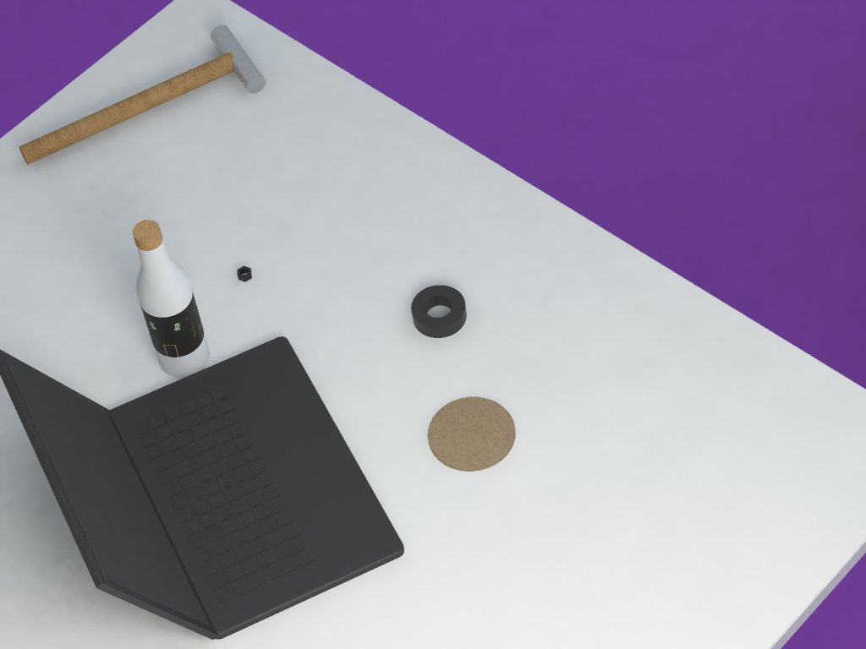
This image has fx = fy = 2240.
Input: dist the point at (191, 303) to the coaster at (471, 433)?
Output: 0.34 m
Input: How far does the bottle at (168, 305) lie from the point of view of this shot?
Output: 2.47 m
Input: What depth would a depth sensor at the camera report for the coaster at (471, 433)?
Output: 2.49 m
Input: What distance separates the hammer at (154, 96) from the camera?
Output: 2.82 m
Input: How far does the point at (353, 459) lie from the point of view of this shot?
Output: 2.47 m
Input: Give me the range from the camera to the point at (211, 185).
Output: 2.75 m
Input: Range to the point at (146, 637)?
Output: 2.37 m
